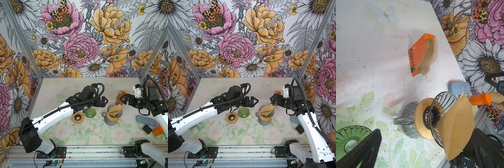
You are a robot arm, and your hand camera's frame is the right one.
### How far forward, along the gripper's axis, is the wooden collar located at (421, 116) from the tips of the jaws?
~116 mm

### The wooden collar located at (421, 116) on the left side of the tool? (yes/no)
Yes

